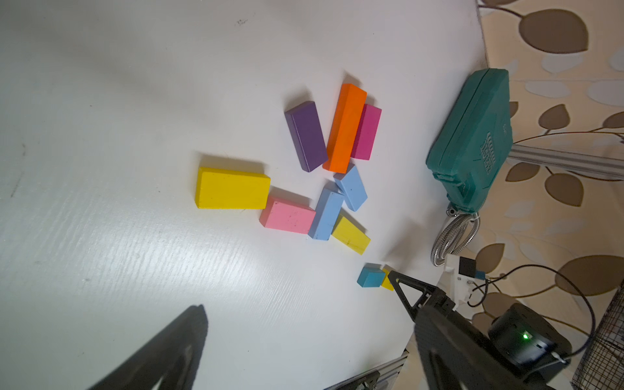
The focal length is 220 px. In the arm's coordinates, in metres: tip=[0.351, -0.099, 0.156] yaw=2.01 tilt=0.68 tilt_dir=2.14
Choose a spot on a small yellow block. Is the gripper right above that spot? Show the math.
Small yellow block: pixel (226, 188)
Going straight down, the gripper lands at: (220, 211)
Offset right in the image: about 0.009 m
Offset up in the image: about 0.018 m
Image right, in the arm's axes = (cos(yaw), sin(yaw)) = (cos(2.01), sin(2.01)) = (-0.425, 0.905)
Image up, in the arm's axes = (-sin(yaw), cos(yaw)) = (-0.905, -0.425)
Move = offset right * image right + offset up * image up = 0.009 * (-0.425, 0.905) + 0.018 * (-0.905, -0.425) = (-0.020, 0.000) m
New position = tip + move = (0.351, -0.099) + (-0.020, 0.000) = (0.331, -0.099) m
Length of the move = sqrt((-0.020)^2 + 0.000^2) = 0.02000 m
Lined up (within 0.02 m)? 0.02000 >= 0.02, so no
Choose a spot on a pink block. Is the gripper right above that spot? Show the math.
Pink block: pixel (371, 112)
Going straight down, the gripper lands at: (220, 211)
Offset right in the image: about 0.182 m
Offset up in the image: about 0.069 m
Image right, in the arm's axes = (cos(yaw), sin(yaw)) = (cos(2.01), sin(2.01)) = (-0.425, 0.905)
Image up, in the arm's axes = (-sin(yaw), cos(yaw)) = (-0.905, -0.425)
Move = offset right * image right + offset up * image up = 0.182 * (-0.425, 0.905) + 0.069 * (-0.905, -0.425) = (-0.140, 0.135) m
New position = tip + move = (0.351, -0.099) + (-0.140, 0.135) = (0.211, 0.036) m
Length of the move = sqrt((-0.140)^2 + 0.135^2) = 0.194 m
Lined up (within 0.02 m)? 0.194 >= 0.02, so no
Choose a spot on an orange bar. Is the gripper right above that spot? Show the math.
Orange bar: pixel (352, 99)
Going straight down, the gripper lands at: (220, 211)
Offset right in the image: about 0.148 m
Offset up in the image: about 0.083 m
Image right, in the arm's axes = (cos(yaw), sin(yaw)) = (cos(2.01), sin(2.01)) = (-0.425, 0.905)
Image up, in the arm's axes = (-sin(yaw), cos(yaw)) = (-0.905, -0.425)
Move = offset right * image right + offset up * image up = 0.148 * (-0.425, 0.905) + 0.083 * (-0.905, -0.425) = (-0.138, 0.099) m
New position = tip + move = (0.351, -0.099) + (-0.138, 0.099) = (0.213, 0.000) m
Length of the move = sqrt((-0.138)^2 + 0.099^2) = 0.170 m
Lined up (within 0.02 m)? 0.170 >= 0.02, so no
